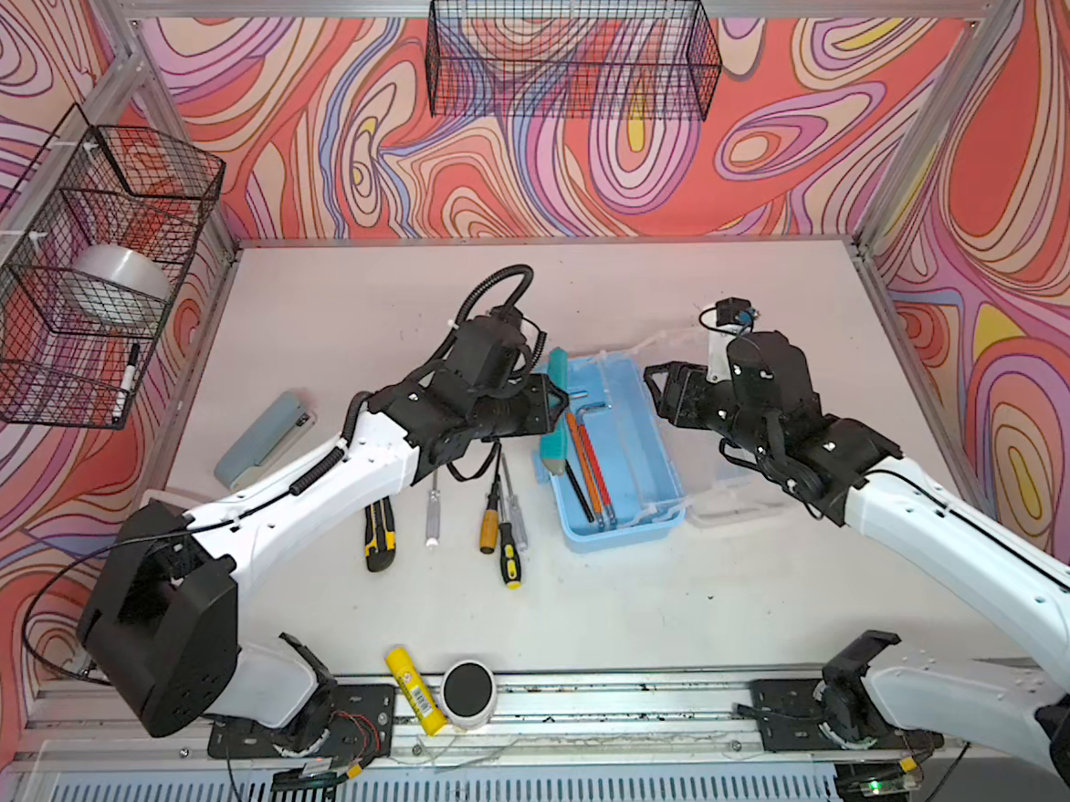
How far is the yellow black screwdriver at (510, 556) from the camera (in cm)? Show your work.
Actual size ≈ 8.2 cm
Edge pixels: (510, 523), (510, 590)
Size in pixels = 590 - 523 = 67 px
Focal length ≈ 670 px
Distance from the camera = focal length · actual size / size in pixels = 670 · 8.2 / 67 = 82.0 cm
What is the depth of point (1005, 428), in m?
0.930
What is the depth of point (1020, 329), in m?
0.894
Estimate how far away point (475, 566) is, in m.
0.851
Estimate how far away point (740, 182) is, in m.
1.184
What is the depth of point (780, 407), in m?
0.602
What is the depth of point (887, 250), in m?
1.235
